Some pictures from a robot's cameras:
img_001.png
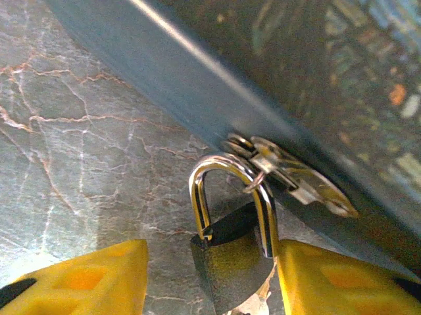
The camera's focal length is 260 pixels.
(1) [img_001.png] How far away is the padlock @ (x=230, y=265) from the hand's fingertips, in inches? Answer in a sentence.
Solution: From the fingertips, the distance to the padlock @ (x=230, y=265) comes to 0.6 inches.
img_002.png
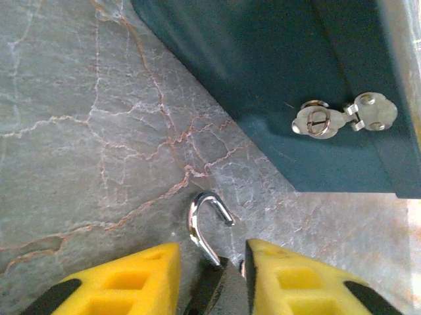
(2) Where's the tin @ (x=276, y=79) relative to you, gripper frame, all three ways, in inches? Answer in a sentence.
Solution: Relative to the gripper's fingertips, the tin @ (x=276, y=79) is positioned 1.0 inches to the right, 2.2 inches up and 1.4 inches forward.
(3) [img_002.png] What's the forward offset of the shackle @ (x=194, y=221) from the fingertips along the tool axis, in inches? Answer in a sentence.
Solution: The shackle @ (x=194, y=221) lies ahead of the gripper tips, along the gripper axis, by 0.7 inches.
